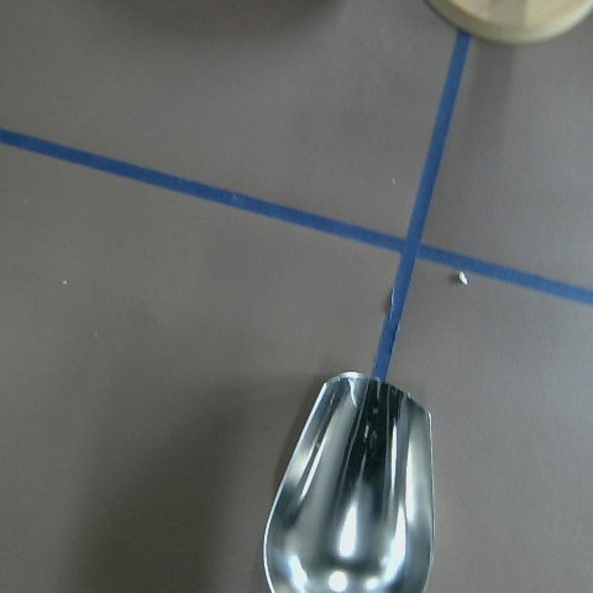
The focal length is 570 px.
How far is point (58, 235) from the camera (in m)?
0.379
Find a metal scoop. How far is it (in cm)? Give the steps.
Pixel: (349, 530)
Edges: (282, 483), (431, 483)
Span in the image = 431 - 282 = 149 px
Physical span ≈ 9.4 cm
Depth = focal length · physical span / span in the image = 570 · 9.4 / 149 = 36.0 cm
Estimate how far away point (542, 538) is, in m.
0.366
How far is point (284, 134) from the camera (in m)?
0.390
